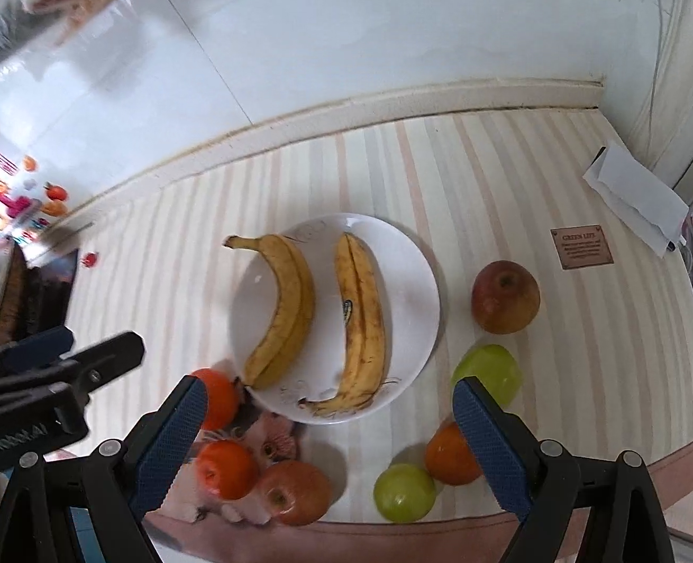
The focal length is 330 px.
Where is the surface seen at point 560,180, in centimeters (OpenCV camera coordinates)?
(26.6, -12.6, 32.9)

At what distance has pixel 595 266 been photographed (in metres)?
0.28

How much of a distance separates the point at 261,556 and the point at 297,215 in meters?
0.40

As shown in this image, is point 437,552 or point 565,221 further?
point 565,221

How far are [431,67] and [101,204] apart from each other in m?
0.63

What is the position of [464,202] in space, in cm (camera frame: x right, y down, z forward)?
(13.4, -9.0, 34.9)

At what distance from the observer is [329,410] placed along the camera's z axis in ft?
0.79

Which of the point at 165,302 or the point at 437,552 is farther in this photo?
the point at 165,302

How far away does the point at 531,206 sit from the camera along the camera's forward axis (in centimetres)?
32.7

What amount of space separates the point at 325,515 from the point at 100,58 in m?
0.59

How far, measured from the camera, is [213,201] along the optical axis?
0.45 m

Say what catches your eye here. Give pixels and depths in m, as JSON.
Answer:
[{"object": "small brown label", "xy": [581, 246], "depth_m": 0.295}, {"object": "striped mat", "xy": [517, 168], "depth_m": 0.349}]

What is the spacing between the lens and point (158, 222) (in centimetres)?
46.6

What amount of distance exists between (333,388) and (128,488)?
9.86 inches

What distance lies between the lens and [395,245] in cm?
31.9

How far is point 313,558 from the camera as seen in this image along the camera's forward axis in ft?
0.78

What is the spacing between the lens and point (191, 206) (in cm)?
45.6

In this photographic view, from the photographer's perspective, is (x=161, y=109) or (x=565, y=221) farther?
(x=161, y=109)
